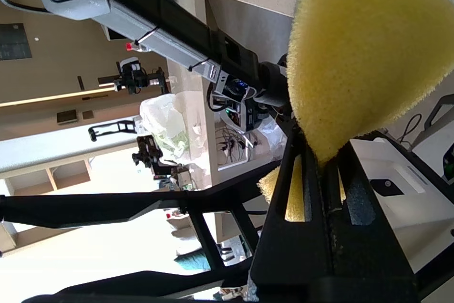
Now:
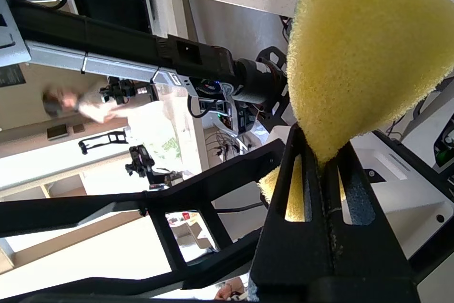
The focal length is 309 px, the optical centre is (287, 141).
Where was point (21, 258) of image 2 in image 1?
[23, 238]
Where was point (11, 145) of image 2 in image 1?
[22, 127]
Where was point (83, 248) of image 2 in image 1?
[84, 233]
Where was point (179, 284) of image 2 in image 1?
[218, 283]
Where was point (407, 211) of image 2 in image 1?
[425, 225]
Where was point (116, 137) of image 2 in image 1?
[125, 126]
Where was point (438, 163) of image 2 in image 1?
[446, 175]
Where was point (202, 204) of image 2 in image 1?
[235, 206]
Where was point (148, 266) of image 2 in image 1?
[146, 256]
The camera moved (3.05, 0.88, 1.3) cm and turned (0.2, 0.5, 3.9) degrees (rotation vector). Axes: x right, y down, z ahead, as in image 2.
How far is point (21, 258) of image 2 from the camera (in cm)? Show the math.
Same point in image 1: (23, 238)
Lens distortion: small
Corrected for the turn = (23, 238) rotated by (-0.2, -0.5, -3.9) degrees = (25, 258)
Disparity in x = 25 - 21 = 4 px, too small to triangulate
Depth by eye ≈ 285.6 cm
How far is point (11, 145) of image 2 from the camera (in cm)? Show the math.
Same point in image 1: (22, 127)
Lens distortion: small
Corrected for the turn = (22, 127) rotated by (-0.2, -0.5, -3.9) degrees = (17, 146)
Disparity in x = 17 - 11 = 6 px, too small to triangulate
Depth by eye ≈ 248.2 cm
